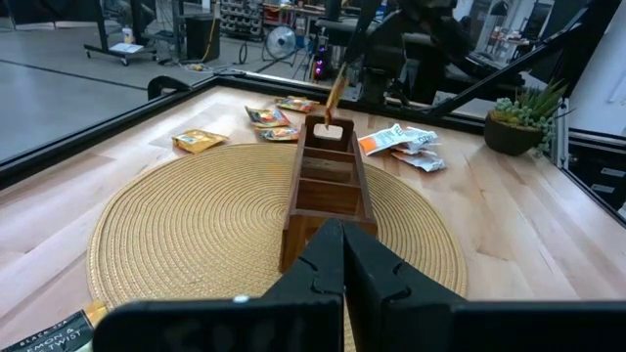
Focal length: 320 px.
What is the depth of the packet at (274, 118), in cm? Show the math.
Real size ≈ 7.2 cm
Endpoints: (250, 116), (288, 120)
Size in pixels = sqrt((288 - 250)^2 + (120 - 116)^2) = 38 px
Depth = focal length * real size / size in pixels = 320 * 7.2 / 38 = 60.6 cm
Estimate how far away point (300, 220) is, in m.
0.254
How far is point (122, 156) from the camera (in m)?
0.412
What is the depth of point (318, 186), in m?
0.326
